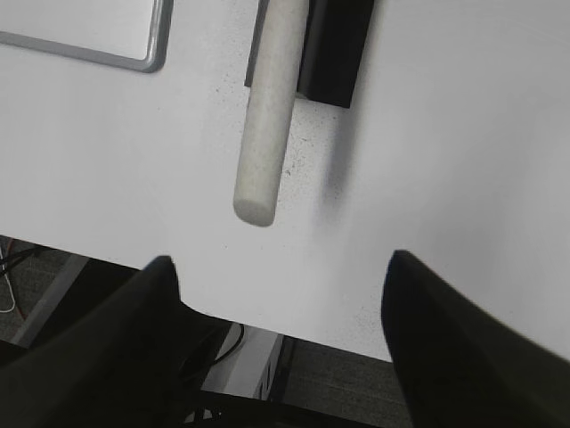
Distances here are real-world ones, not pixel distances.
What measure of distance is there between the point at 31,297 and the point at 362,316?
1.09m

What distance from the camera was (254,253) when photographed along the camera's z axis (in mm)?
345

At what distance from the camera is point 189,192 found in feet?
1.12

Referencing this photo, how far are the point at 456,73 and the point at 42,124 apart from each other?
0.31 metres

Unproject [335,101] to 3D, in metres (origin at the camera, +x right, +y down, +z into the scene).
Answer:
(0.035, -0.069, 0.314)

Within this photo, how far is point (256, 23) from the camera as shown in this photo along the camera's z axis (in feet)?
1.01

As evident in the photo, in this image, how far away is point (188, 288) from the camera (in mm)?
356

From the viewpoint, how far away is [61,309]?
58.3 cm

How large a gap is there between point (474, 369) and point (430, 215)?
0.26 meters

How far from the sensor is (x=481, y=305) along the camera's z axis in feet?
1.10

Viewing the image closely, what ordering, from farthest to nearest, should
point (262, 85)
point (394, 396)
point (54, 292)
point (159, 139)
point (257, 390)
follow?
point (394, 396), point (257, 390), point (54, 292), point (159, 139), point (262, 85)

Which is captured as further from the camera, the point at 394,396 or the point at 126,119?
the point at 394,396

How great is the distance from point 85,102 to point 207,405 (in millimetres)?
277

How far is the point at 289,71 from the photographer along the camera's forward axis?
0.590 ft

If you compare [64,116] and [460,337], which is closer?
[460,337]

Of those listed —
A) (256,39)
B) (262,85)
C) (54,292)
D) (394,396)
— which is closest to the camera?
(262,85)

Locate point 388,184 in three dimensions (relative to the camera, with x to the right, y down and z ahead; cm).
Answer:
(7.5, -1.0, 32.4)

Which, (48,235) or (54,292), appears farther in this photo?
(54,292)

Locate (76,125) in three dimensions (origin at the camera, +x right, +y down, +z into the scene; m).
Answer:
(-0.163, -0.056, 0.340)

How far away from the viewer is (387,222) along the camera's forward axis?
1.080 ft

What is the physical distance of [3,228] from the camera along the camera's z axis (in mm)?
361

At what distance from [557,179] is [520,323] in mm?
111

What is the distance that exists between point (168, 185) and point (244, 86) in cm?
9.7
